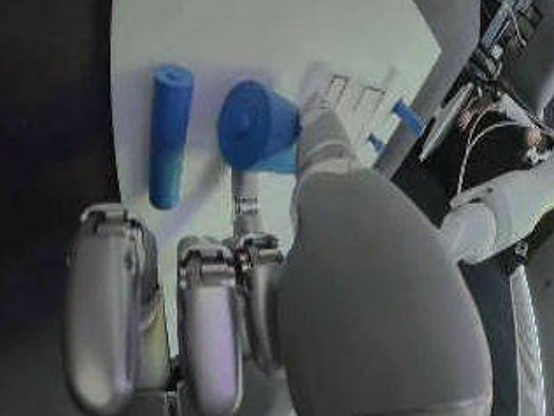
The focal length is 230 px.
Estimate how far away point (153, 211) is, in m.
0.111
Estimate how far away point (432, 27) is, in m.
0.210
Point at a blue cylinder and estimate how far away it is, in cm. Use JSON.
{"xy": [172, 83], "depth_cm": 6.7}
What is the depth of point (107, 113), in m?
0.068
